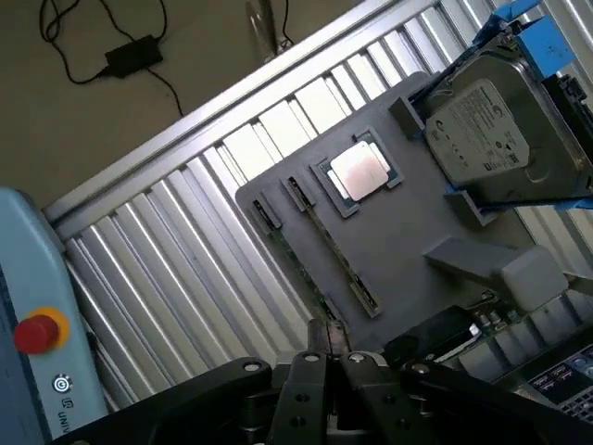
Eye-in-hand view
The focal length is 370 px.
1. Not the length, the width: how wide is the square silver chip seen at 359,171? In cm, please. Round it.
4 cm wide.
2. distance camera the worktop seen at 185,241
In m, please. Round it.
0.34 m, roughly.
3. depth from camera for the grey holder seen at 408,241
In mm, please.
Estimated at 332 mm.
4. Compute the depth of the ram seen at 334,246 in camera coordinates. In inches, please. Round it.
The depth is 13 in.
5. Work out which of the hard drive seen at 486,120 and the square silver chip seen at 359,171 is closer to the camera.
Pretty sure it's the hard drive.
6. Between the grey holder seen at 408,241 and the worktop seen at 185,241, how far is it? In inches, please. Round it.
Best guess: 8 in.
